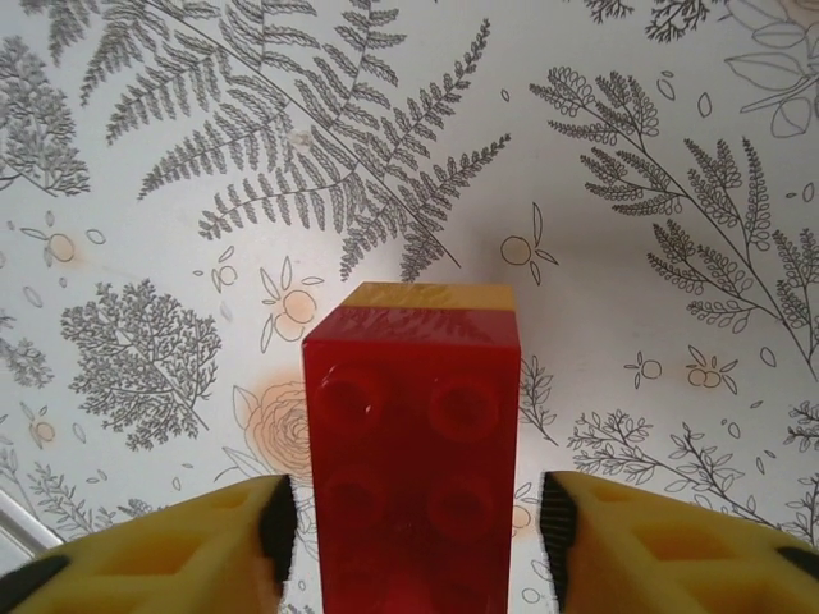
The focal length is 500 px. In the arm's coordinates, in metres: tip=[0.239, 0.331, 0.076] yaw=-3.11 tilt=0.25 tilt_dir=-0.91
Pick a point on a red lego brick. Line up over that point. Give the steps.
Red lego brick: pixel (416, 448)
Going straight down, the gripper lands at: (419, 496)
Offset right in the image ≈ 0.000 m
Offset up in the image ≈ 0.014 m
Image right, in the arm's axes = (cos(yaw), sin(yaw)) = (cos(-3.11), sin(-3.11)) = (-1.000, -0.032)
Image up, in the arm's axes = (-sin(yaw), cos(yaw)) = (0.032, -1.000)
Move = offset right * image right + offset up * image up = 0.000 * (-1.000, -0.032) + 0.014 * (0.032, -1.000) = (0.000, -0.014) m
New position = tip + move = (0.239, 0.331) + (0.000, -0.014) = (0.239, 0.317) m
Length of the move = sqrt(0.000^2 + (-0.014)^2) = 0.014 m
Lined up already (within 0.02 m)? 0.014 < 0.02, so yes
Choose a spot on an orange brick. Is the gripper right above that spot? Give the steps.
Orange brick: pixel (429, 297)
Going straight down, the gripper lands at: (419, 496)
Offset right in the image ≈ -0.001 m
Offset up in the image ≈ 0.033 m
Image right, in the arm's axes = (cos(yaw), sin(yaw)) = (cos(-3.11), sin(-3.11)) = (-1.000, -0.032)
Image up, in the arm's axes = (-sin(yaw), cos(yaw)) = (0.032, -1.000)
Move = offset right * image right + offset up * image up = -0.001 * (-1.000, -0.032) + 0.033 * (0.032, -1.000) = (0.002, -0.033) m
New position = tip + move = (0.239, 0.331) + (0.002, -0.033) = (0.241, 0.298) m
Length of the move = sqrt(0.002^2 + (-0.033)^2) = 0.033 m
Lined up (within 0.02 m)? 0.033 >= 0.02, so no
